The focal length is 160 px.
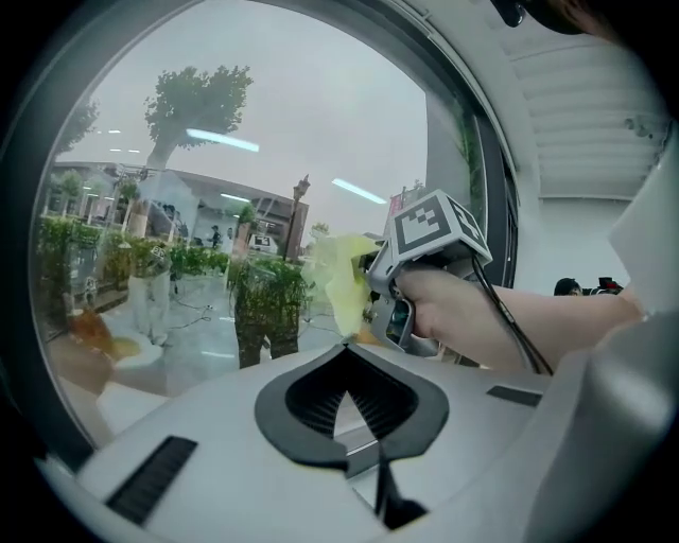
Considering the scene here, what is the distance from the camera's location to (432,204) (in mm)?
136

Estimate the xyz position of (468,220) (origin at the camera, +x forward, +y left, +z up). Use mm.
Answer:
(131, -126, 48)

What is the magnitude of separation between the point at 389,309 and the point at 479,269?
95 millimetres

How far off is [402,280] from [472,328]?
0.08 meters

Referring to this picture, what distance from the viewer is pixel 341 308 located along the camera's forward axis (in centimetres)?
25.0

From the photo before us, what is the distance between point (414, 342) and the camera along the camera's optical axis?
0.512ft

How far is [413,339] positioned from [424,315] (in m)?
0.04

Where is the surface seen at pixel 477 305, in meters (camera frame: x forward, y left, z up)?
(0.112, -0.118, -0.033)

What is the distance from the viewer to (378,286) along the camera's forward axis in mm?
168

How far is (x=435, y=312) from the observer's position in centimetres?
13.6

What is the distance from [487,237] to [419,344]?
3.162 ft

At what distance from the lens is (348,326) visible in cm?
23.7

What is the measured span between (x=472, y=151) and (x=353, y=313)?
139.4 cm

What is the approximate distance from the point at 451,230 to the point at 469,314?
0.242 ft

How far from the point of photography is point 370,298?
24.8 centimetres

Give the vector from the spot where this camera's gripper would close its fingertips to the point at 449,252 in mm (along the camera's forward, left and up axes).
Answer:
(25, -95, 68)

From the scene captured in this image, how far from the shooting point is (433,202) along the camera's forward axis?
5.37 inches

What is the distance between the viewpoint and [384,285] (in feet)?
0.52

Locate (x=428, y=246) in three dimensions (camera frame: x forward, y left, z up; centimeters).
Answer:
(12.5, -7.3, 1.8)
